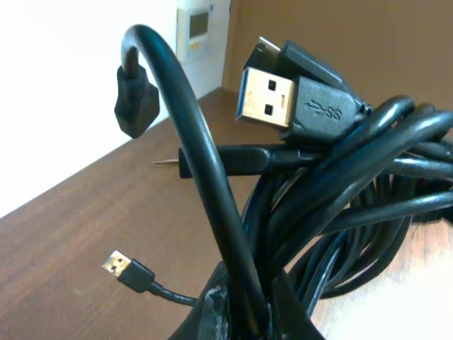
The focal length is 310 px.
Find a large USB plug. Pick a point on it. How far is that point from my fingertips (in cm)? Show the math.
Where the fingertips would meet: pixel (253, 279), depth ≈ 9.5 cm
Large USB plug: pixel (275, 94), depth ≈ 9.3 cm
Forward = object depth - fingertip depth = 9.3 - 9.5 = -0.2 cm
Right of the fingertips ≈ 0.7 cm
Down from the fingertips ≈ -5.7 cm
Straight-line distance = √(forward² + right² + down²) = √((-0.2)² + 0.7² + (-5.7)²) = 5.7 cm
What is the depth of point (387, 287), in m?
0.520
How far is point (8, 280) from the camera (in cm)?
41.6
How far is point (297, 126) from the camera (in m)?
0.093
